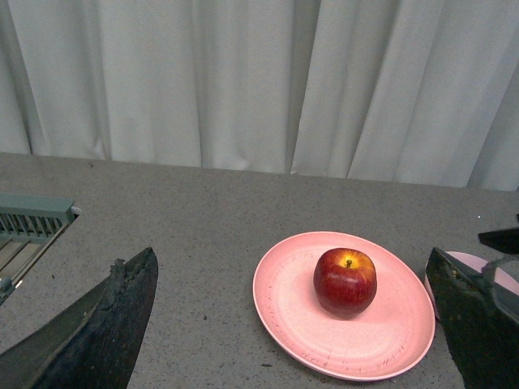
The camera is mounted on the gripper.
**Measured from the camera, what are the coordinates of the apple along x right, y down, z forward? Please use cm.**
(10.0, 8.8, 37.6)

